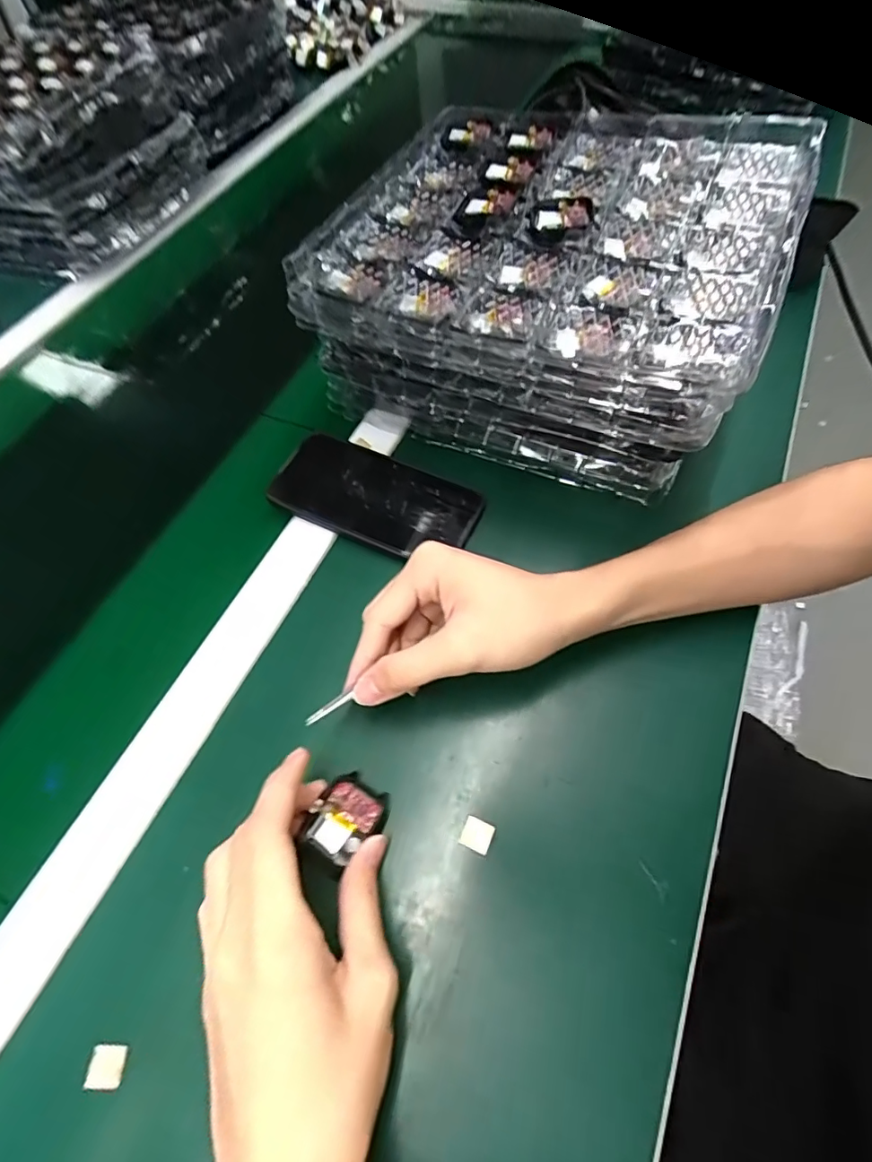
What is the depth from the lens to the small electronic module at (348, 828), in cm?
29.0
